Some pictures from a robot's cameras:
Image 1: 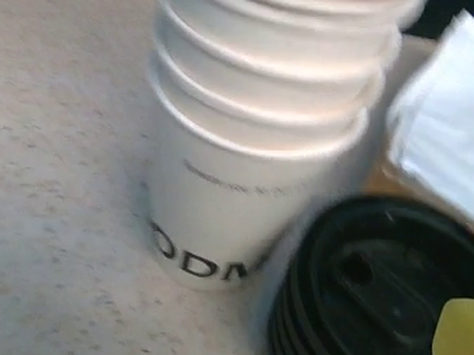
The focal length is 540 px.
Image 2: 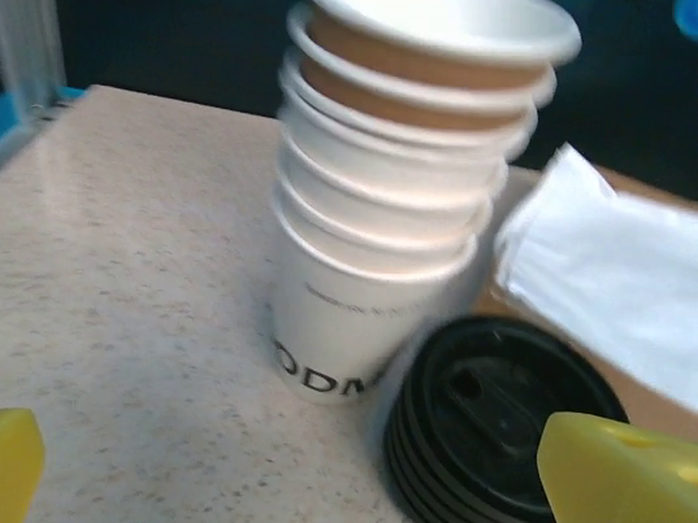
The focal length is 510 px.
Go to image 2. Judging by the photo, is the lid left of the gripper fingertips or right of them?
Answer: Right.
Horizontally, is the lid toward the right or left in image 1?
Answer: Right.
